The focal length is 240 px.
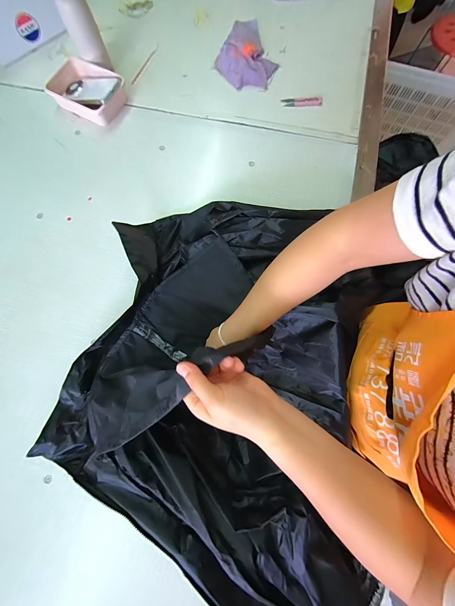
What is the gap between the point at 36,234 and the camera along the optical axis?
543mm

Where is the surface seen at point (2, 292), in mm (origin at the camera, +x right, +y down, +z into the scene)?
(-476, -21, 512)

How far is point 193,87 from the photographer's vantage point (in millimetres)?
625

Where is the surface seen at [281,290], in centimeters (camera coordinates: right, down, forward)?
(6.7, -1.5, 30.3)

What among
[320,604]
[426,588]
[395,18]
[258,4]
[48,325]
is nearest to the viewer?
[426,588]

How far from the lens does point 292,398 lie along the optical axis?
0.420 m

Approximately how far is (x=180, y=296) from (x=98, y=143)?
1.552 feet

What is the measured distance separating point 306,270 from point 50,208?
1.946ft

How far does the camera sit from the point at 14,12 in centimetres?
60.7

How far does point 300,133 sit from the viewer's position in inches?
23.29

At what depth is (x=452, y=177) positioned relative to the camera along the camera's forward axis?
0.176 m

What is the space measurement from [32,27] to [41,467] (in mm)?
1049

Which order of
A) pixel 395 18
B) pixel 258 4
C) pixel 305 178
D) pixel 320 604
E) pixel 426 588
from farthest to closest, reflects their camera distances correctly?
1. pixel 395 18
2. pixel 258 4
3. pixel 305 178
4. pixel 320 604
5. pixel 426 588

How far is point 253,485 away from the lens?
0.388 m

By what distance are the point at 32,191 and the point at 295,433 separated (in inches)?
28.83

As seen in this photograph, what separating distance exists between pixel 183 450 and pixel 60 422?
8.83 inches

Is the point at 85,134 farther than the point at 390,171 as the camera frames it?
No

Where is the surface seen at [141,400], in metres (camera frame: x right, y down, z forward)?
(-0.112, 0.128, 0.316)

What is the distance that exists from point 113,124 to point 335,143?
0.551 meters

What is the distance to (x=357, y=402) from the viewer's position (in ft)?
1.293

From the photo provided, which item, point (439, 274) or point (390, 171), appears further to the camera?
point (390, 171)

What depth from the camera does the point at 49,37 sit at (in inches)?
25.63

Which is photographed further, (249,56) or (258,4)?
(258,4)
